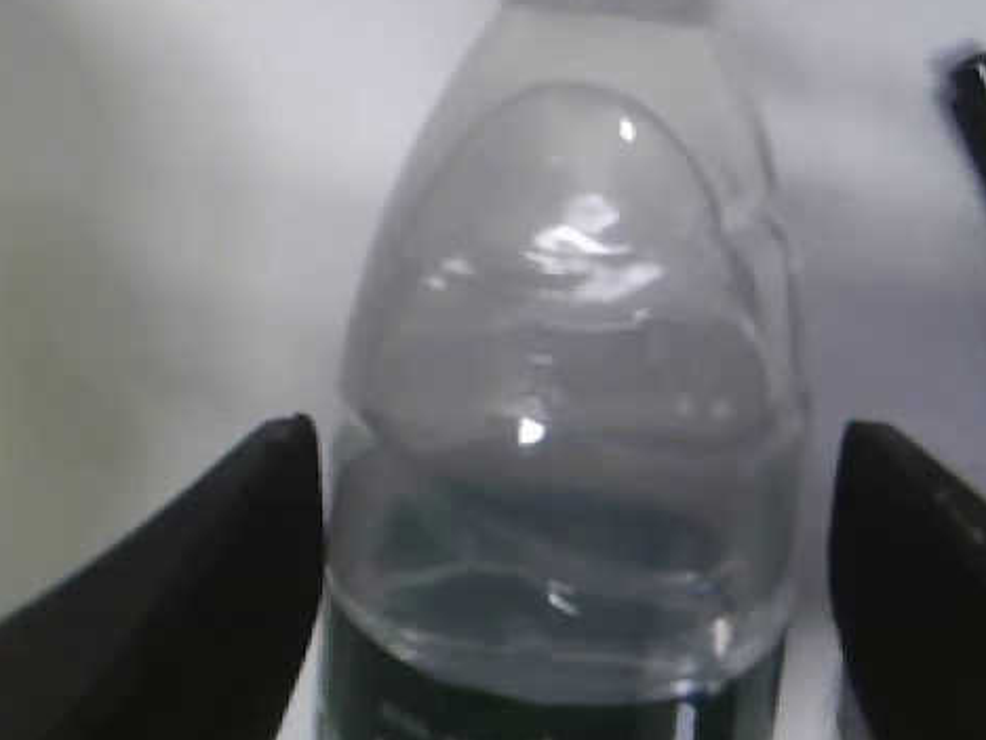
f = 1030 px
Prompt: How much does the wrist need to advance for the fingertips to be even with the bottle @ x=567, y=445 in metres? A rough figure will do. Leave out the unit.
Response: 0.04

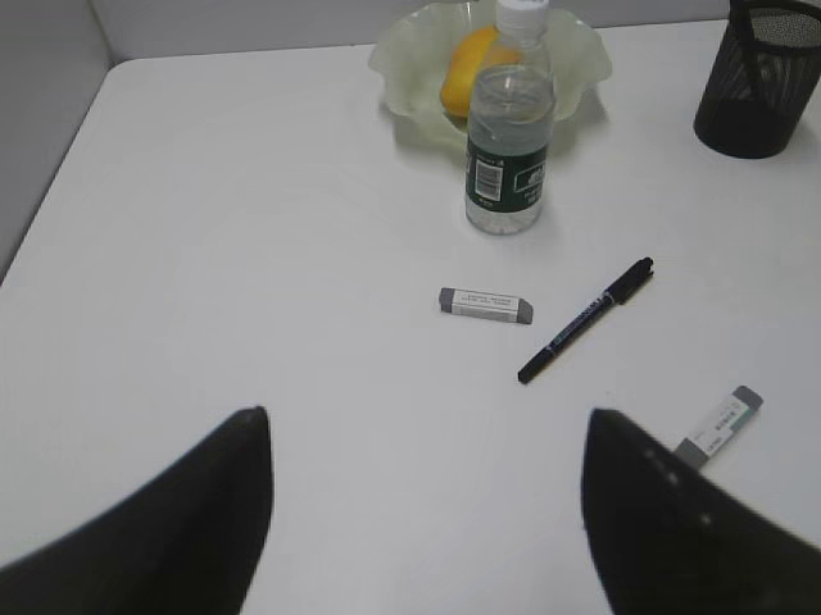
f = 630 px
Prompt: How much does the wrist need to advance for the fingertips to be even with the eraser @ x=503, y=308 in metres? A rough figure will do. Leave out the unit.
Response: 0.30

